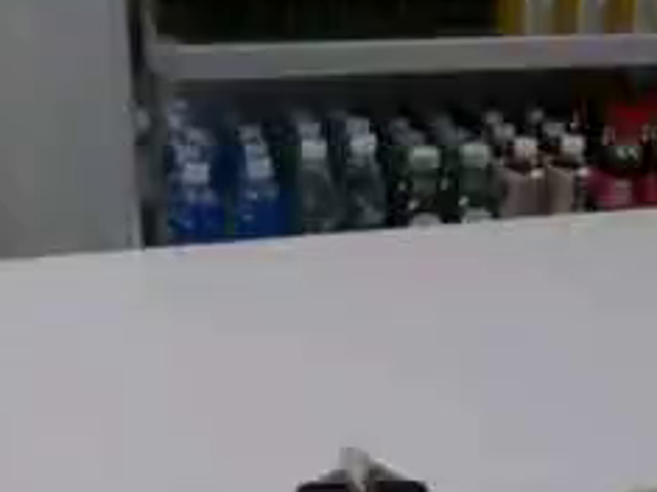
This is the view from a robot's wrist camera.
[request] Is the distance from the camera to pixel column 370, row 20 greater than the distance to pixel column 57, row 322? True or false?
[reply] true
[request] Pixel column 647, row 23 vs pixel column 585, row 462, which is nearer the lens?
[reply] pixel column 585, row 462
[request] How far from the camera would you say pixel column 325, row 51 is?
[reply] 110.2 cm
[request] between pixel column 630, row 26 and pixel column 420, row 367 which is further from camera
[reply] pixel column 630, row 26
[request] Kindly provide the distance between pixel column 585, row 462 and pixel column 630, row 26.
[reply] 106.0 cm
